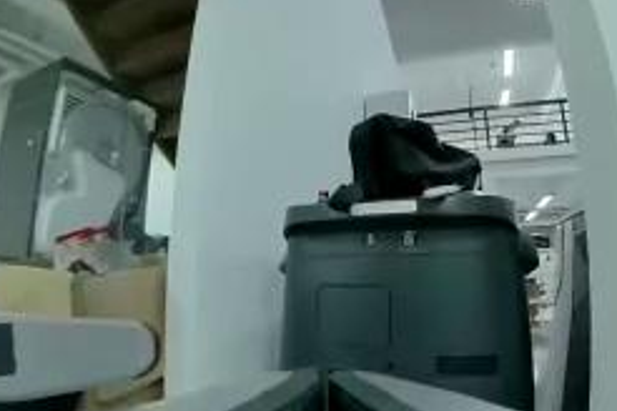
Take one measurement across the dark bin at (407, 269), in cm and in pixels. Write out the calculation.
Real size ≈ 50.5 cm
Opposite edges: (284, 297), (527, 301)
Size in pixels = √((527 − 284)² + (301 − 297)²) = 243 px
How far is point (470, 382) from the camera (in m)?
0.633
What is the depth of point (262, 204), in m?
1.069
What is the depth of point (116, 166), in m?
1.540
